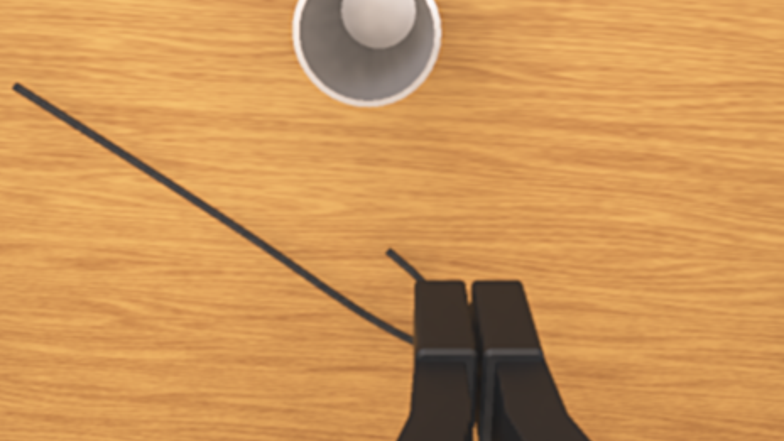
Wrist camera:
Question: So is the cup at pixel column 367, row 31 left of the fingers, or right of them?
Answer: Left

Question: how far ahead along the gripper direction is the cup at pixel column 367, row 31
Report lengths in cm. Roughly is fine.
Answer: About 39 cm

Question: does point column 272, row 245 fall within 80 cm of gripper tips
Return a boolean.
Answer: True

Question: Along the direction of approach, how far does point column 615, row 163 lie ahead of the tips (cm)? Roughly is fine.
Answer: About 39 cm

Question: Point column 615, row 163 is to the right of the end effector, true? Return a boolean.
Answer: True

